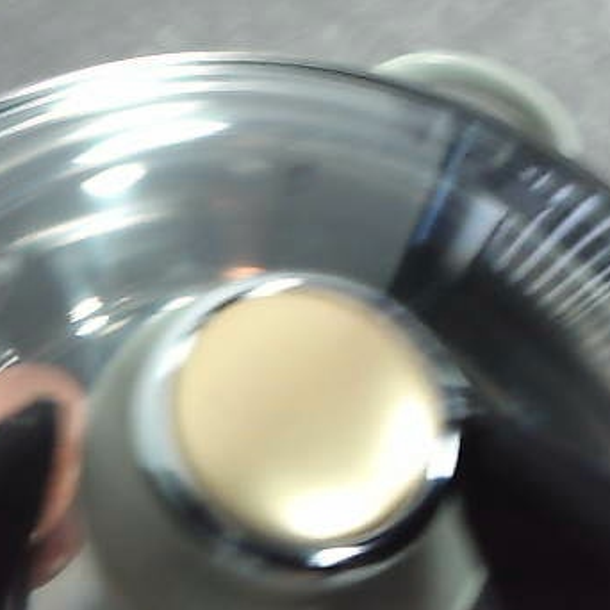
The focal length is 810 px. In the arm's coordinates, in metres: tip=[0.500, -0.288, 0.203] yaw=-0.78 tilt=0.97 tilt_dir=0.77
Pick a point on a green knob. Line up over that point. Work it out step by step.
Green knob: pixel (311, 421)
Where the gripper would land: (249, 417)
Error right in the picture ≈ 0.008 m
Error up in the picture ≈ -0.007 m
Picture right, in the arm's axes = (cos(yaw), sin(yaw)) = (cos(-0.78), sin(-0.78)) = (0.711, -0.703)
Picture up, in the arm's axes = (-sin(yaw), cos(yaw)) = (0.703, 0.711)
Move = error right · picture right + error up · picture up = 0.008 · (0.711, -0.703) + (-0.007) · (0.703, 0.711) = (0.001, -0.011) m
Target = tip + move = (0.500, -0.288) + (0.001, -0.011) = (0.501, -0.299) m
Distance to move = √(0.001² + (-0.011)²) = 0.011 m
Lined up before moving (within 0.02 m)? 0.011 < 0.02, so yes
